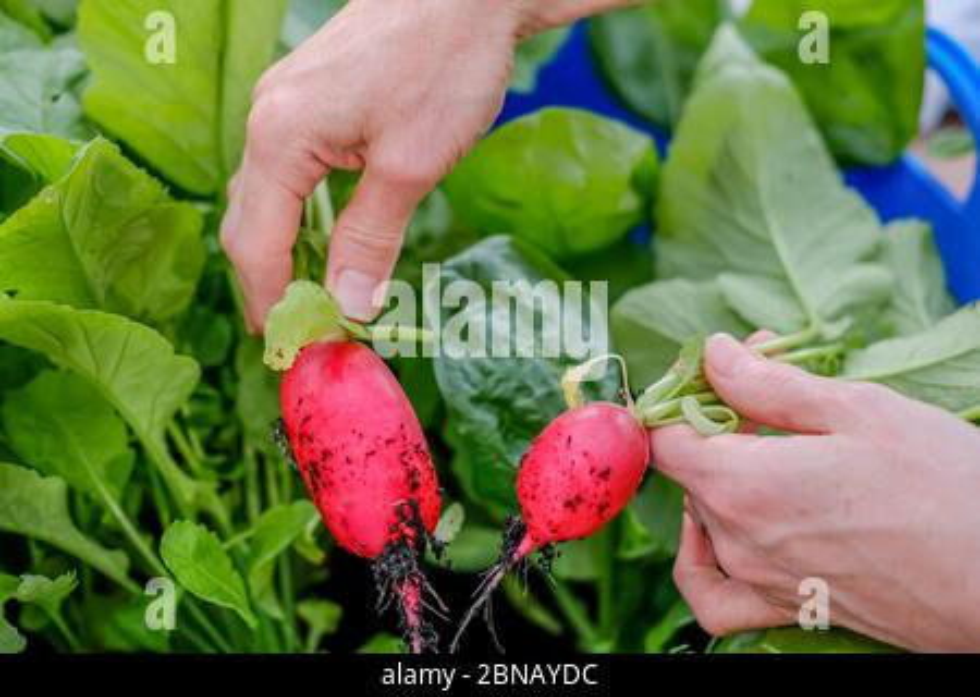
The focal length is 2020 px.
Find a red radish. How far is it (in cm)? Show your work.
Position in the image: (366, 467)
Opposite edges: (321, 343), (432, 645)
Apparent span = sqrt((432 - 321)^2 + (645 - 343)^2) = 322 px
Actual span: about 11.0 cm
Depth = focal length * actual span / apparent span = 2020 * 11.0 / 322 = 69.0 cm
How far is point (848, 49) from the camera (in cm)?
97.2
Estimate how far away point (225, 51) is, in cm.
75.8
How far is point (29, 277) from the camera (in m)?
0.718
